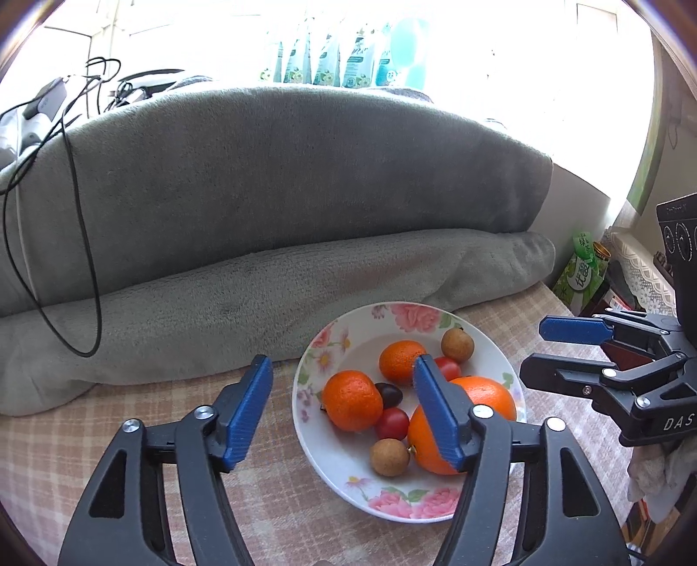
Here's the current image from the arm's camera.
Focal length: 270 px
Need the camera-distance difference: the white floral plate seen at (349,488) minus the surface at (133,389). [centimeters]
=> about -4.3 centimeters
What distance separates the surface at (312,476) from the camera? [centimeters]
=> about 14.9 centimeters
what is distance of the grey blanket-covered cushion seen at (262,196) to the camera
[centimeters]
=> about 17.6 centimeters
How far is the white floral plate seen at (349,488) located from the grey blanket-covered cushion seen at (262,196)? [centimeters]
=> about 19.6 centimeters
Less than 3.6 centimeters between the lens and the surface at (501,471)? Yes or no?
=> no
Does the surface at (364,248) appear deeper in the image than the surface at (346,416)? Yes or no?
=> yes
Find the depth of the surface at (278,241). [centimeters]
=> about 20.6 centimeters
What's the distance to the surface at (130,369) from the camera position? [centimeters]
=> about 15.0 centimeters
